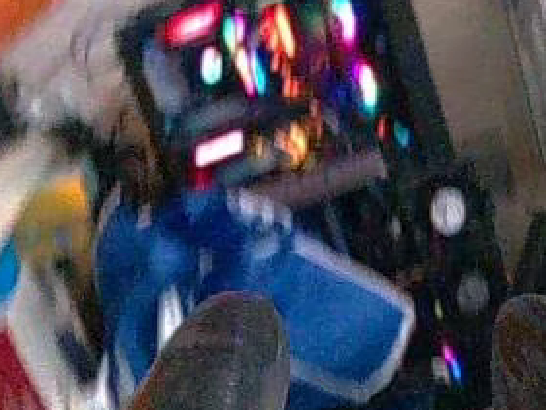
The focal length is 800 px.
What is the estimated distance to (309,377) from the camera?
2.373ft

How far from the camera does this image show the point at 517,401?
0.294 feet

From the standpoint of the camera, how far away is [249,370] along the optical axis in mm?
77

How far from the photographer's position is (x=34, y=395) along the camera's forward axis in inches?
23.09

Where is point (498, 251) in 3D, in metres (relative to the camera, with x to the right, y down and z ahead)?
(0.285, 0.060, 0.976)

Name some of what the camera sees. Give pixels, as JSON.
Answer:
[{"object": "blue bag", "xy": [337, 315]}]

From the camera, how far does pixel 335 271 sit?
0.779 metres

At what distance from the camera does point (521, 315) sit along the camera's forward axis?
9.1 cm

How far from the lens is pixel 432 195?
962mm

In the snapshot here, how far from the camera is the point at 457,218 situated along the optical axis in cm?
96.0
